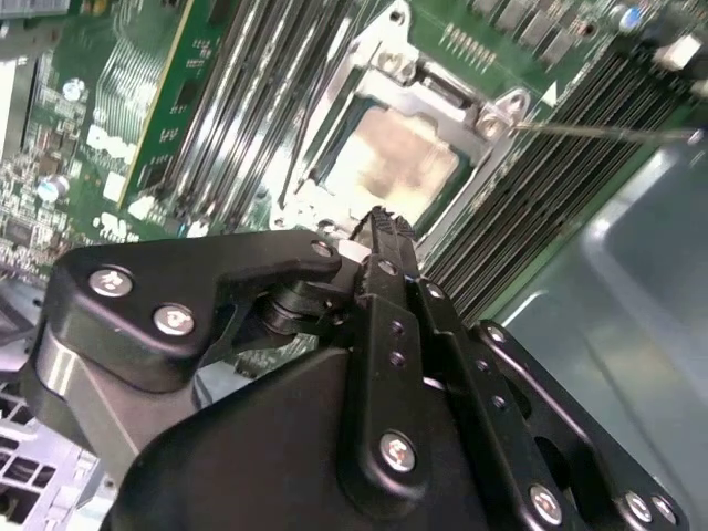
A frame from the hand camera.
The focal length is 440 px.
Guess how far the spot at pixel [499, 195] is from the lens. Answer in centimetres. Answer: about 19 cm
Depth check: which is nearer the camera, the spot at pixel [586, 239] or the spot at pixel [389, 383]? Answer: the spot at pixel [389, 383]
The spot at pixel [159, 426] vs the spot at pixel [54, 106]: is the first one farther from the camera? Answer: nope
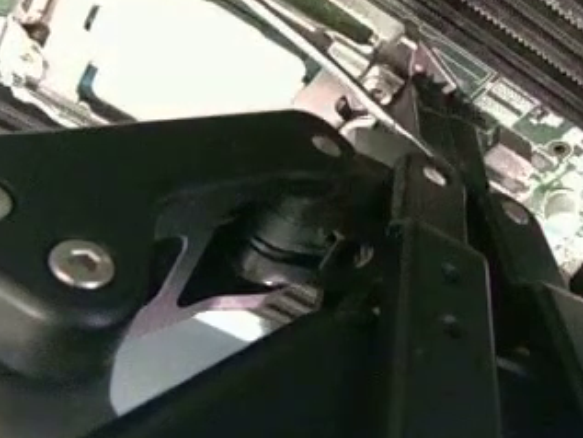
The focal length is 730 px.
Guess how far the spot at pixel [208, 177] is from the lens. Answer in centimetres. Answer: about 9 cm
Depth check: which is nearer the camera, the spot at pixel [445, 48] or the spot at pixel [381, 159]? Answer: the spot at pixel [381, 159]
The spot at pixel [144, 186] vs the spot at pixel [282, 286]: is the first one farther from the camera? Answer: nope
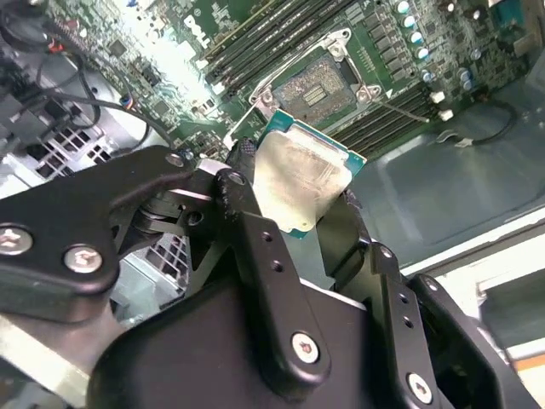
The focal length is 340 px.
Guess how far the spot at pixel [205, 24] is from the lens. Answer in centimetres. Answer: about 27 cm
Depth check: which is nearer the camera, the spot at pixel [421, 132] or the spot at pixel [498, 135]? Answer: the spot at pixel [498, 135]
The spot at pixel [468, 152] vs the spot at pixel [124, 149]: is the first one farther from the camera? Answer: nope
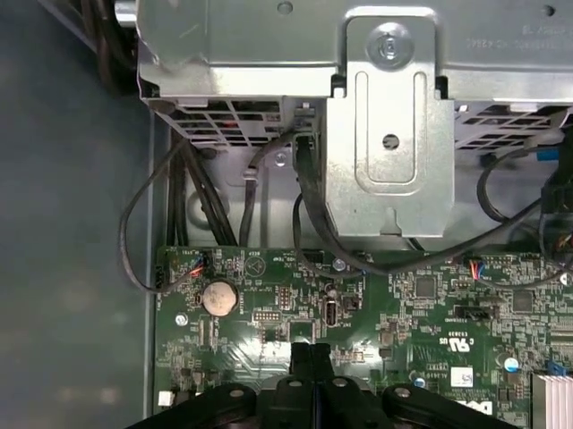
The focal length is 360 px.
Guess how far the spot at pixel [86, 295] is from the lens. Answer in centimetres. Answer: about 14 cm
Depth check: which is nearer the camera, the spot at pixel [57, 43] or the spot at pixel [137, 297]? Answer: the spot at pixel [57, 43]
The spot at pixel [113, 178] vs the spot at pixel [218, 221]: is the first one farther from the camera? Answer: nope
